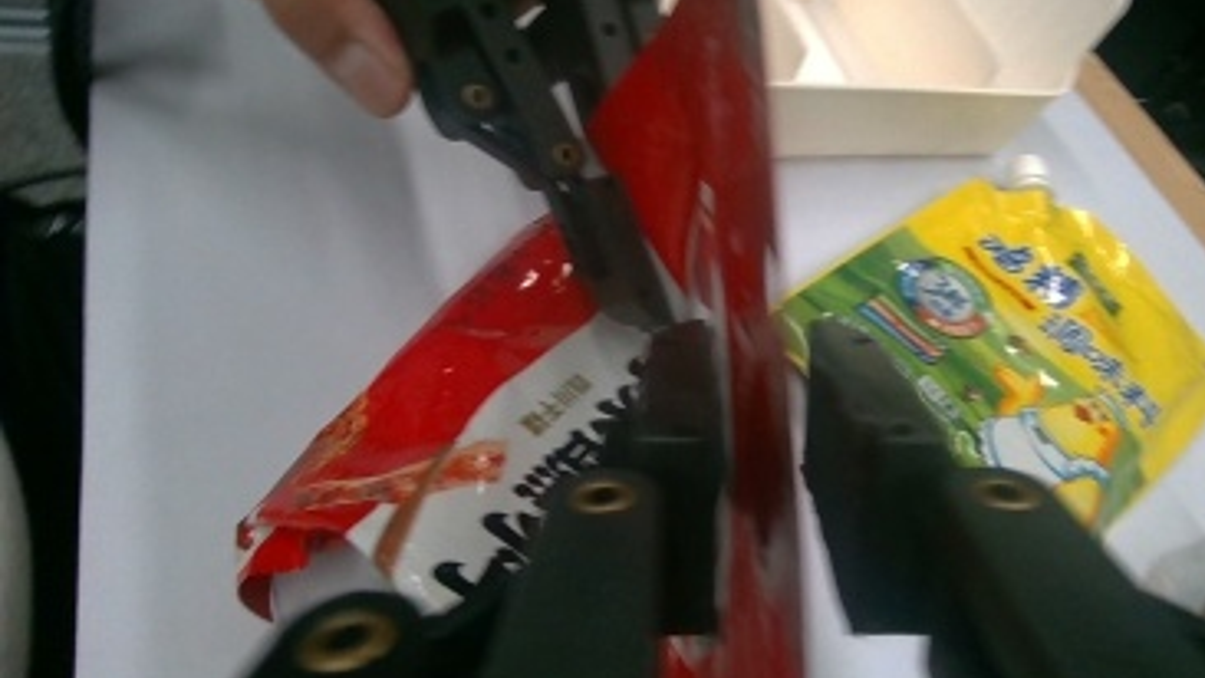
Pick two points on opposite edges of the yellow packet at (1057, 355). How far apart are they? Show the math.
Real span ≈ 16.1 cm
Endpoints: (870, 246), (1194, 435)
Apparent span = √((1194 − 870)² + (435 − 246)²) = 375 px
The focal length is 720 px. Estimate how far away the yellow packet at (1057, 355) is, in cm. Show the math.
Depth = focal length × real span / apparent span = 720 × 16.1 / 375 = 30.9 cm
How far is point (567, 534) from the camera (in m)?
0.065
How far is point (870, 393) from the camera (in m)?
0.087
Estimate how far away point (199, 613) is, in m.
0.177
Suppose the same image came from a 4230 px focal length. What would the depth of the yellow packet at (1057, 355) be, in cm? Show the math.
Depth = focal length × real span / apparent span = 4230 × 16.1 / 375 = 181.6 cm
